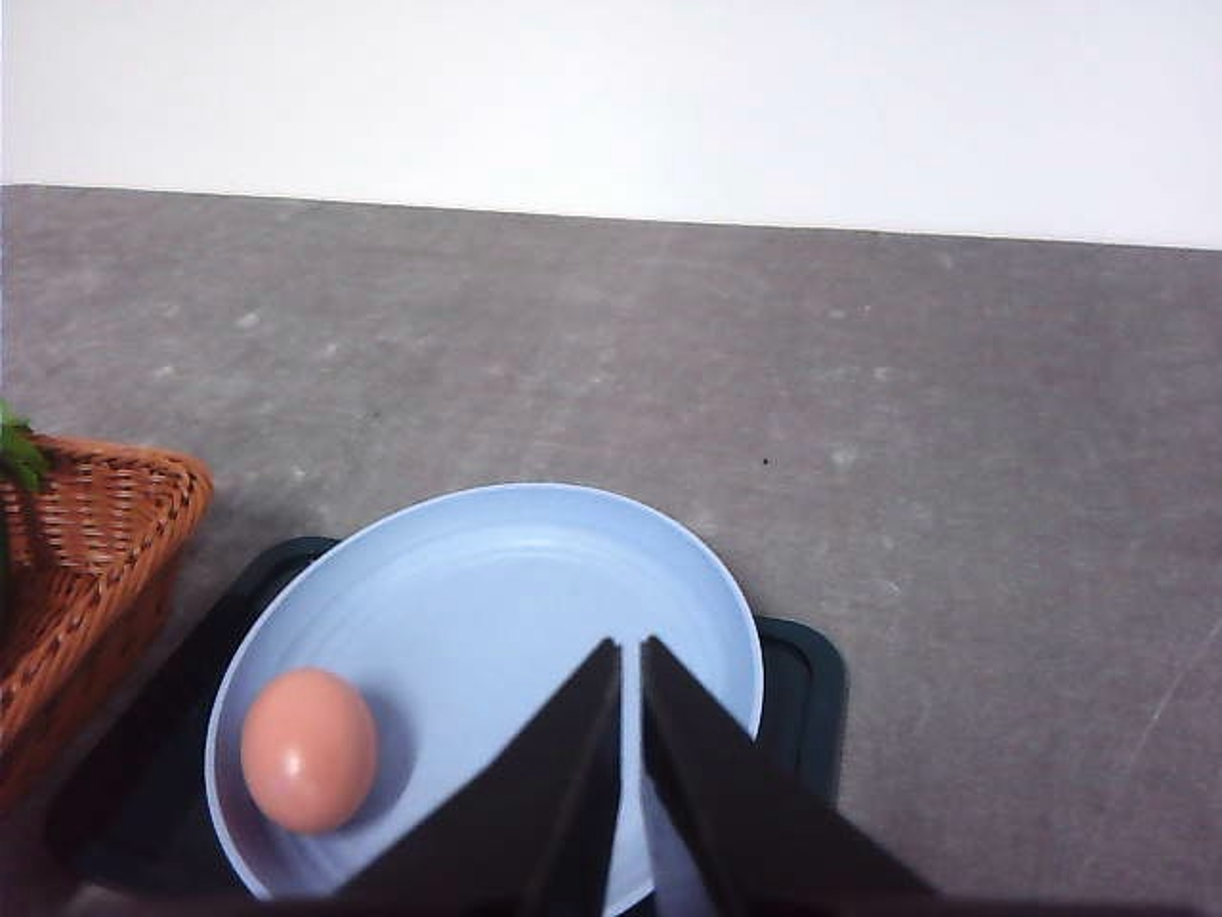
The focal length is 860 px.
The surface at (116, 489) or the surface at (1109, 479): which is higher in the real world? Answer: surface at (116, 489)
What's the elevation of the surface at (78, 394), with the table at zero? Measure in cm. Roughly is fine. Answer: 0
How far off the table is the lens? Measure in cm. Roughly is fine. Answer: 29
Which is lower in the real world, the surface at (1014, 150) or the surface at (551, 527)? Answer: surface at (551, 527)
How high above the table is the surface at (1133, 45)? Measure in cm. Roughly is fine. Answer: 13
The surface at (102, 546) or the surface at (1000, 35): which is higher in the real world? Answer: surface at (1000, 35)
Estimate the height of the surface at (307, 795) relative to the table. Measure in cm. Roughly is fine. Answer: 4
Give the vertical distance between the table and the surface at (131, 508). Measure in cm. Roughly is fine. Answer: 4
